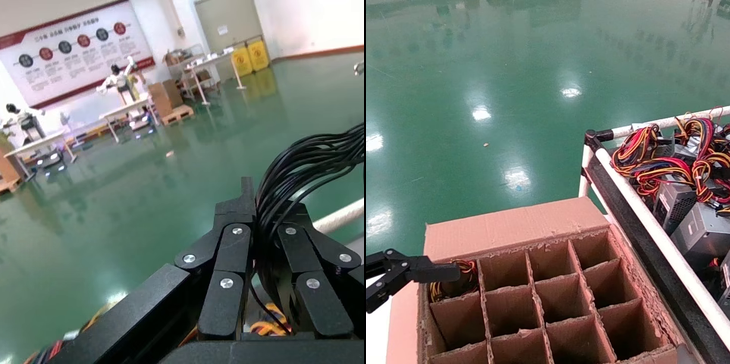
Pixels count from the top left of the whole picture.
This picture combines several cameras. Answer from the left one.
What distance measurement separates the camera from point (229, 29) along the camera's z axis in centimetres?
1057.8

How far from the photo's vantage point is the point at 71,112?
975.5 cm

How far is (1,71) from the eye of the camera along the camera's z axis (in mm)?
9366

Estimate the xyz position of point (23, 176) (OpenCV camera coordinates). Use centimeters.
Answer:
(-367.4, -13.1, 841.5)

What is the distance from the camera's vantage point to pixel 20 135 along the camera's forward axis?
29.526 feet

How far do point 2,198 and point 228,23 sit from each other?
808.0 cm

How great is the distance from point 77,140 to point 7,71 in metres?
2.405

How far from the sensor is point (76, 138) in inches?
390.57

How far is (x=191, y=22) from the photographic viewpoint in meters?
10.277

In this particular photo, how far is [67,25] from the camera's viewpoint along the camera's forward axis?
969.1 cm

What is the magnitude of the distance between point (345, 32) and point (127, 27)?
6.217m

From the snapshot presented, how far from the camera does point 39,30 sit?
9520mm

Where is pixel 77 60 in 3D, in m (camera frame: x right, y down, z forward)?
(-2.909, -3.436, 9.908)

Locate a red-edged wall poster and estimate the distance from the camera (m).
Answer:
[73, 49], 9.838 m
